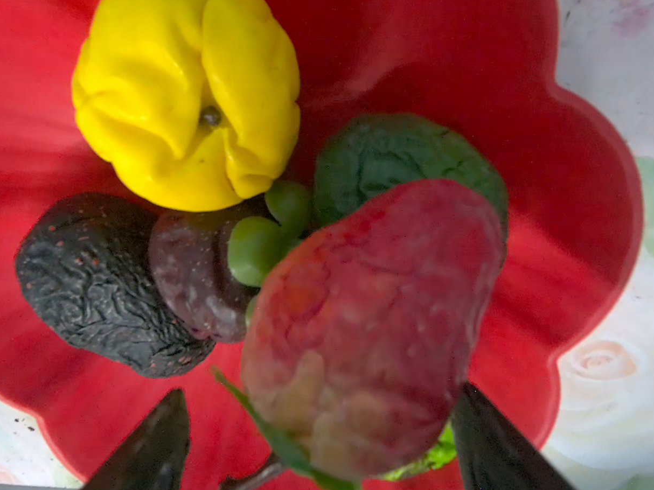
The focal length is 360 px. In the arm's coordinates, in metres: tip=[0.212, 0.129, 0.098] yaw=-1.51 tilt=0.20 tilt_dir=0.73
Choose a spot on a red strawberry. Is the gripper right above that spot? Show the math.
Red strawberry: at (363, 331)
Going straight down, the gripper lands at: (335, 248)
Gap right in the image ≈ 0.011 m
Gap up in the image ≈ 0.031 m (as if seen from straight overhead; perspective puts the point's pixel below the landing spot)
Image right, in the arm's axes = (cos(yaw), sin(yaw)) = (cos(-1.51), sin(-1.51)) = (0.061, -0.998)
Image up, in the arm's axes = (-sin(yaw), cos(yaw)) = (0.998, 0.061)
Move = gap right · image right + gap up · image up = 0.011 · (0.061, -0.998) + 0.031 · (0.998, 0.061) = (0.032, -0.009) m
Goal = tip + move = (0.212, 0.129) + (0.032, -0.009) = (0.244, 0.120) m
Distance to move = √(0.032² + (-0.009)²) = 0.033 m
Lined up (within 0.02 m)? 0.033 ≥ 0.02, so no
